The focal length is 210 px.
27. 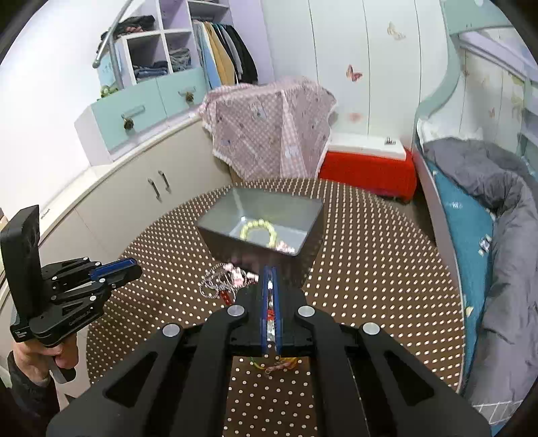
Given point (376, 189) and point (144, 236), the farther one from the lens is point (376, 189).
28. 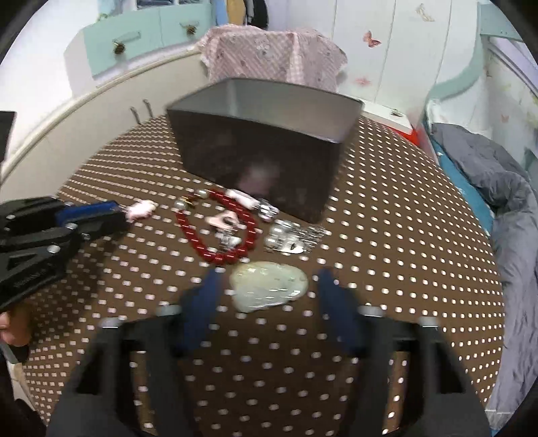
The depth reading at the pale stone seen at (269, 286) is 112 mm.
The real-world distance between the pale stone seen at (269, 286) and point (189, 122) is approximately 128 mm.
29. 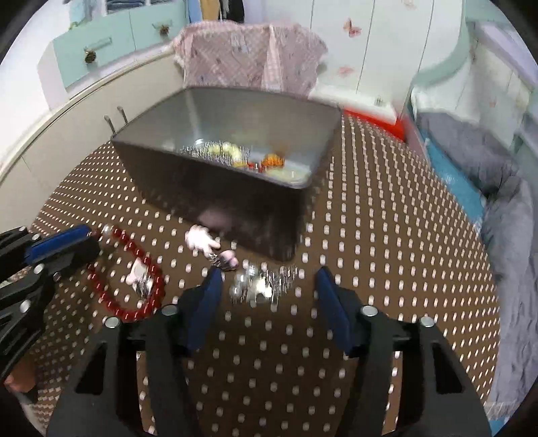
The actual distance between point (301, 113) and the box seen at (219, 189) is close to 91 mm.
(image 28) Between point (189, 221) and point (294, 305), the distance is 96 mm.
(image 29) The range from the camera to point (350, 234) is 142 mm.
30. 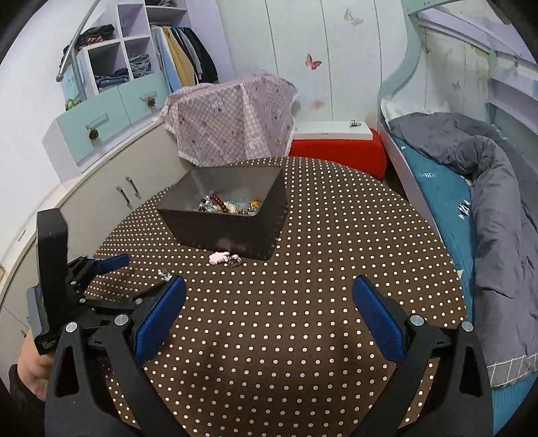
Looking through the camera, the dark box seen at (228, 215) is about 195 mm away.
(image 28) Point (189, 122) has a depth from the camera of 137 mm.
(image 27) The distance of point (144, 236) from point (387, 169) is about 1373 mm.
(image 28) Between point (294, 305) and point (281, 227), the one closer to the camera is point (294, 305).
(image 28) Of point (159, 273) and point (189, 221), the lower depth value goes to point (159, 273).
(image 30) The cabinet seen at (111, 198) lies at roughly 681 mm from the camera.
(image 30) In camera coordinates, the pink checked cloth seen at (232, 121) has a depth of 920 mm.
